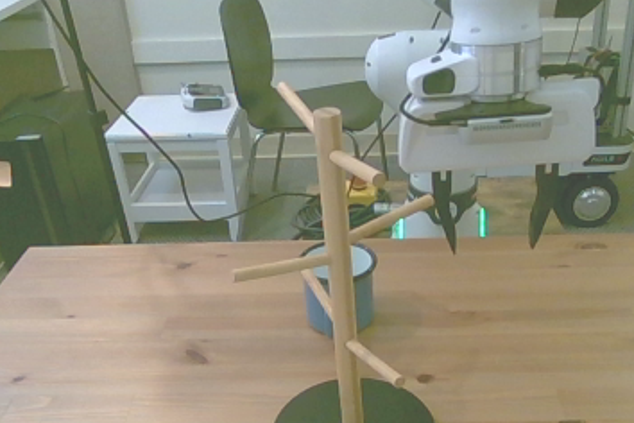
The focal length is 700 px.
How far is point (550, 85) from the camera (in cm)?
68.4
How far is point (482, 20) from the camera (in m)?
0.631
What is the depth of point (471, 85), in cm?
65.6
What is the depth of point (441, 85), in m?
0.663
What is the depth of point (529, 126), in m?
0.693
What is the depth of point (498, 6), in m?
0.620
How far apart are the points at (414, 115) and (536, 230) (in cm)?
18.8
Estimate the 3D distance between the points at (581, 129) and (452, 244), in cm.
17.6
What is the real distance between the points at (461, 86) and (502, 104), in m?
0.045
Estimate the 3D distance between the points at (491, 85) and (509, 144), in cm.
7.3
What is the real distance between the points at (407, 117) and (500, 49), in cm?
10.8
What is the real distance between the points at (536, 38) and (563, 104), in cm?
7.0
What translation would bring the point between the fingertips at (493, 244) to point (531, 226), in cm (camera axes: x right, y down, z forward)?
3.7, -1.8, -1.7
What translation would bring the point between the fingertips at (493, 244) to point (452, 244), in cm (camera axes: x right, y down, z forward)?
-4.8, 0.1, -1.0
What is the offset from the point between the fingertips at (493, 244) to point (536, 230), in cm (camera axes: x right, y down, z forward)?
4.2, -1.4, -2.2
